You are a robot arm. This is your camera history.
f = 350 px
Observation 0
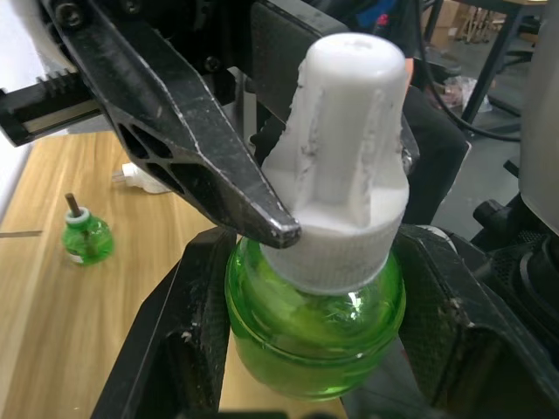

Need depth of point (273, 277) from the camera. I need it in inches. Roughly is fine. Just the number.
3
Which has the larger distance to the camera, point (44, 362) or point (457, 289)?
point (44, 362)
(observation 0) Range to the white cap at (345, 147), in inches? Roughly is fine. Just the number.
2
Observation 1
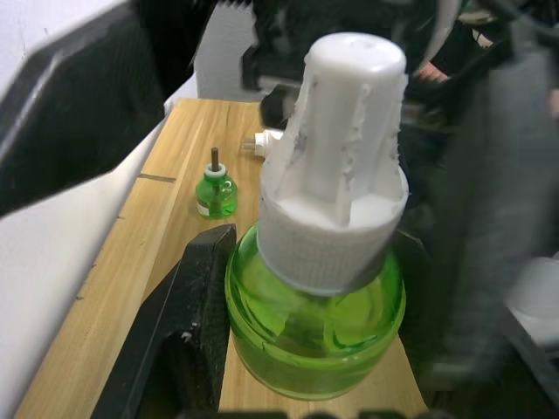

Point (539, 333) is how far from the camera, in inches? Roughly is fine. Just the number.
12
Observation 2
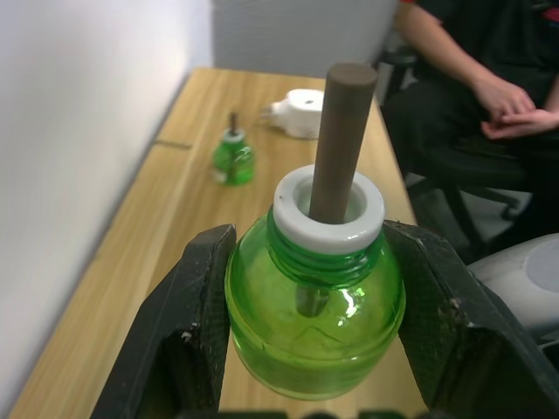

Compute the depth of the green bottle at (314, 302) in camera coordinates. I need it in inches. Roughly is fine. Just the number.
3
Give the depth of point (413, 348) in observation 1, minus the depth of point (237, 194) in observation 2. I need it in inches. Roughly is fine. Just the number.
-11
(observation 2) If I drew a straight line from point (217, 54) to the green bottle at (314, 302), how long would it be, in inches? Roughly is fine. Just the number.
31
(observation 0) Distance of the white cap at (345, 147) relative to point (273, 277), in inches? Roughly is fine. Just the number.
1
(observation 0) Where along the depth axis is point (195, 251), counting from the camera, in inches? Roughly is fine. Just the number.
3
